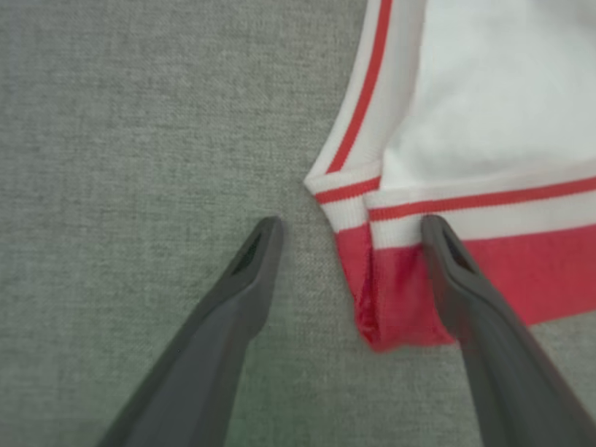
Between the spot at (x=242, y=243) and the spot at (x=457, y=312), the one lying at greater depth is the spot at (x=242, y=243).
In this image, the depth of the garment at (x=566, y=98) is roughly 9.7 centimetres.
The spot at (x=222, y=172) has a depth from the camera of 10.3 centimetres.
